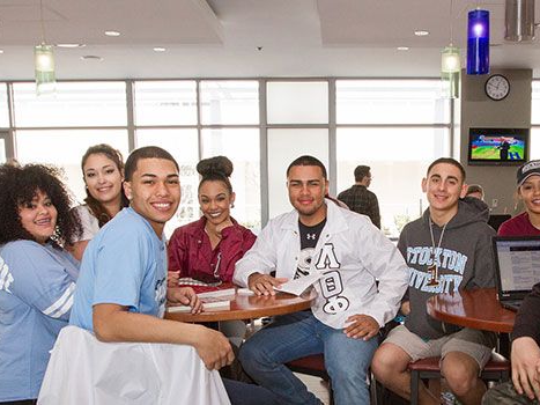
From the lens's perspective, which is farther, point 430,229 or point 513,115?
point 513,115

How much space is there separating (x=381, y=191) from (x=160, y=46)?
4.13 meters

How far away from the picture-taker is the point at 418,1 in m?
4.13

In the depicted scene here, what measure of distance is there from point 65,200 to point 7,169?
242 millimetres

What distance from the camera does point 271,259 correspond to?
2928 mm

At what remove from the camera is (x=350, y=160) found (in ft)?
27.2

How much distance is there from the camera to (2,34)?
554 cm

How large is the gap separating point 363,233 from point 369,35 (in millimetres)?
3302

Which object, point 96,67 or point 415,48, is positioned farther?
point 96,67

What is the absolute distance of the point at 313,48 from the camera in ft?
21.2

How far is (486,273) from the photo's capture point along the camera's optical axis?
8.27 feet

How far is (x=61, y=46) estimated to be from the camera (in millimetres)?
6350

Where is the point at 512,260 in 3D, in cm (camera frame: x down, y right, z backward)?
(28, 114, -220)

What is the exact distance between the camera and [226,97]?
8459mm

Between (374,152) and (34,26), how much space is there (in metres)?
5.03

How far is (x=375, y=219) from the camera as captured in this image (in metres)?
5.80

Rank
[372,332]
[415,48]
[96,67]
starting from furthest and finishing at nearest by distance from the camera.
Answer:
1. [96,67]
2. [415,48]
3. [372,332]

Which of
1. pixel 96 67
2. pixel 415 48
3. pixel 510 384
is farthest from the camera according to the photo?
pixel 96 67

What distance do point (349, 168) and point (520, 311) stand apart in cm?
659

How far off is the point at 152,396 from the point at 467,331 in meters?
1.52

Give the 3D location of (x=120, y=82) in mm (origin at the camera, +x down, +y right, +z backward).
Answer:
(-1957, -2378, -8685)

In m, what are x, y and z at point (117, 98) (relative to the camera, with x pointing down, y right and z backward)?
(-1.70, -2.44, -8.71)

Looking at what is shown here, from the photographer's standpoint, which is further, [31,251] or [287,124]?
[287,124]
